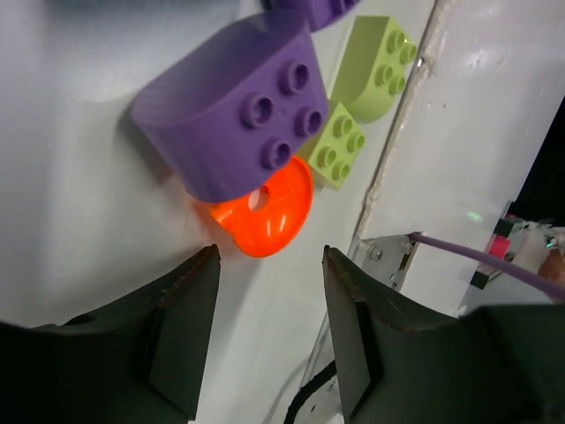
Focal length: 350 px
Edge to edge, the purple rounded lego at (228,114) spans 6 cm.
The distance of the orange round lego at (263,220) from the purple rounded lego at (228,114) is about 7 cm.
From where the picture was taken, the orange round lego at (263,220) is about 15 cm away.
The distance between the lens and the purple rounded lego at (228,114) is 9 cm.
